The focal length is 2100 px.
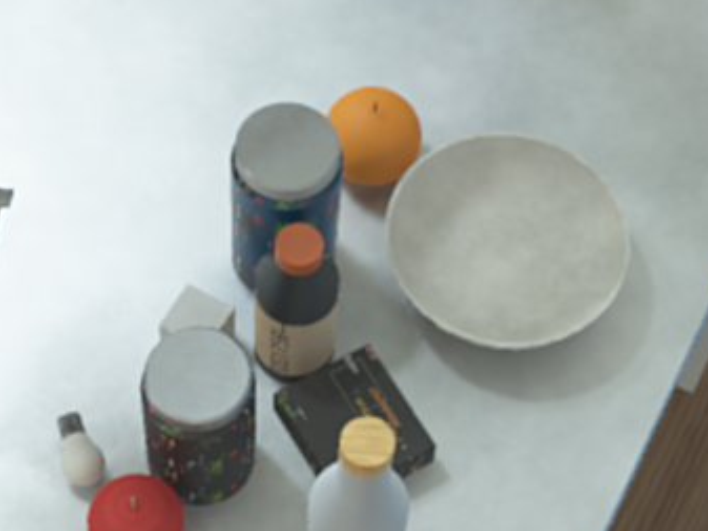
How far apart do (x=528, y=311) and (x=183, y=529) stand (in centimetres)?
29.1

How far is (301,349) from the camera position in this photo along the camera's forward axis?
1381 millimetres

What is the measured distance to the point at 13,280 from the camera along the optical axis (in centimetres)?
145.7

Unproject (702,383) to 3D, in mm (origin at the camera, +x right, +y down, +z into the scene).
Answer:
(384, 129, 2297)

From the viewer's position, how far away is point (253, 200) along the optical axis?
134.4 cm

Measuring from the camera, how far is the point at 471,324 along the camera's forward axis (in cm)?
144.6

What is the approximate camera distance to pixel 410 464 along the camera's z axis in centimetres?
138.4

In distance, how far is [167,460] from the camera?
4.350 ft

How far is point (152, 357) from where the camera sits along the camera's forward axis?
4.222 feet

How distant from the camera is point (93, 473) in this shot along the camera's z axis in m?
1.368

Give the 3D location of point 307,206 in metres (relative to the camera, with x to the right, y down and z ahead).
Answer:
(-0.029, -0.038, 1.343)

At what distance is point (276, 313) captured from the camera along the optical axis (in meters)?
1.343

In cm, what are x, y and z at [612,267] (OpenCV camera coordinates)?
(17.9, 0.1, 144.8)
